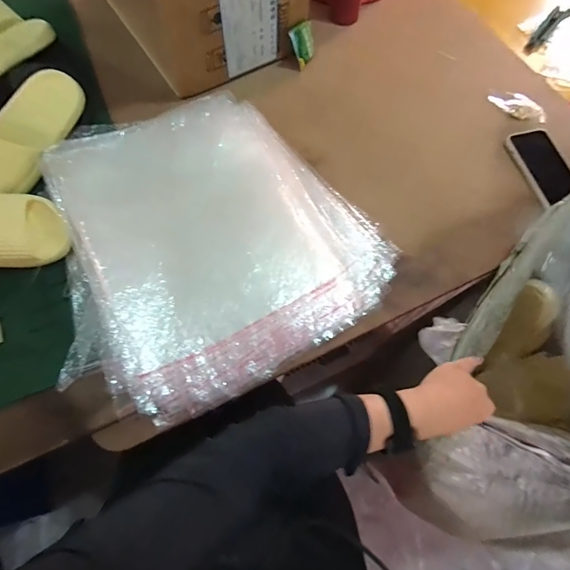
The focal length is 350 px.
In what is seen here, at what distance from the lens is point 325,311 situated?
0.48m

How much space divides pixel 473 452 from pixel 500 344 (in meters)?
0.23

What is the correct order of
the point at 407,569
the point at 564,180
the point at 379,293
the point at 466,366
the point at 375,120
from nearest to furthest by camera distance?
the point at 466,366, the point at 379,293, the point at 564,180, the point at 375,120, the point at 407,569

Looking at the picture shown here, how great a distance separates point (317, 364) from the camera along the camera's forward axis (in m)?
1.10

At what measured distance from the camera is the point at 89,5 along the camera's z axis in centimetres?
69.9

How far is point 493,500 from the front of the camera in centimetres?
52.7

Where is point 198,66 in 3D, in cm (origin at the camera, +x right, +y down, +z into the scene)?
(-15.0, -38.0, 61.3)

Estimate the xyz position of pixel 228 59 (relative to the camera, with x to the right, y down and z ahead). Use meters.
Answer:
(-0.102, -0.402, 0.627)

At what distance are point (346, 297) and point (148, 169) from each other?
13.56 inches

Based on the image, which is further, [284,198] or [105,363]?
[284,198]

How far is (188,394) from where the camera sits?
44.9 centimetres

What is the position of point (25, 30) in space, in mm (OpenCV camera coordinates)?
(-439, -430, 595)

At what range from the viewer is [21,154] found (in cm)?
60.4

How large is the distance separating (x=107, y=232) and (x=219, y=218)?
152mm

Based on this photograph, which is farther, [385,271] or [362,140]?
[362,140]

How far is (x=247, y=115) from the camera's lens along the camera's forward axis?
585 mm

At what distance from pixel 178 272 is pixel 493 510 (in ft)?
1.94

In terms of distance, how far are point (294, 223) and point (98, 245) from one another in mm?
271

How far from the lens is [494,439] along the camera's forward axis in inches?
19.80

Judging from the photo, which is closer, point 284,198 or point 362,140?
point 284,198

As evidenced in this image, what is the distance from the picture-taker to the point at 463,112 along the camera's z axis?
2.206 ft

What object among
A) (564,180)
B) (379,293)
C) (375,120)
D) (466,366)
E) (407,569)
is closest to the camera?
(466,366)

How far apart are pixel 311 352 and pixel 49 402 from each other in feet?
1.10
